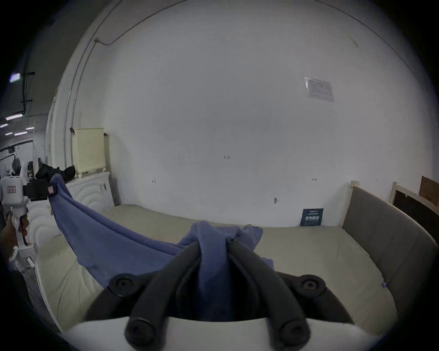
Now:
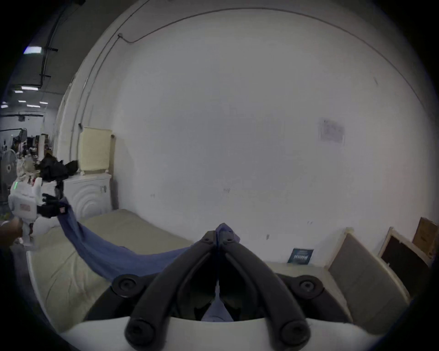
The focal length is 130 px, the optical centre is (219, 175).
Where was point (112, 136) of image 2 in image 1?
[104, 134]
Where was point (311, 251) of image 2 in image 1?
[321, 210]
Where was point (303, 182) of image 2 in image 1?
[300, 139]
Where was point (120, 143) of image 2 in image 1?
[114, 140]
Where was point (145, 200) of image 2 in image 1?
[147, 188]
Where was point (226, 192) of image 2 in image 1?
[227, 160]
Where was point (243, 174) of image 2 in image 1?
[240, 140]
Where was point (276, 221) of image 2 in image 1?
[281, 183]
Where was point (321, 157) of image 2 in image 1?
[313, 114]
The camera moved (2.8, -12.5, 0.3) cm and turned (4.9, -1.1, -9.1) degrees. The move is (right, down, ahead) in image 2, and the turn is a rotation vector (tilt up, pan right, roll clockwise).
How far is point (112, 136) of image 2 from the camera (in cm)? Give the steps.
Same point in image 1: (104, 134)
Lens distortion: too large to triangulate
Depth ≈ 113.3 cm
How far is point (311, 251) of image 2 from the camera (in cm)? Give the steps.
Same point in image 1: (321, 210)
Lens distortion: too large to triangulate
Depth ≈ 69.9 cm
